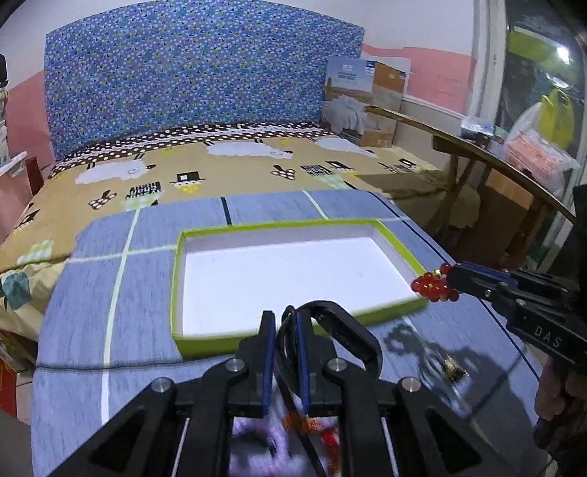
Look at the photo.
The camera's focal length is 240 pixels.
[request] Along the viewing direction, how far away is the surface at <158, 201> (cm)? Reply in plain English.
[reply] As far as I can tell, the surface at <158, 201> is 51.5 centimeters from the camera.
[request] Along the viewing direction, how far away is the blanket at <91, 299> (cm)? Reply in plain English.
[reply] As far as I can tell, the blanket at <91, 299> is 20.0 centimeters from the camera.
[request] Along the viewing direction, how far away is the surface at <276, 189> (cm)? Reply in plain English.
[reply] As far as I can tell, the surface at <276, 189> is 63.7 centimeters from the camera.
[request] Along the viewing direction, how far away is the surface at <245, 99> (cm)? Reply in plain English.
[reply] As far as I can tell, the surface at <245, 99> is 121.4 centimeters from the camera.
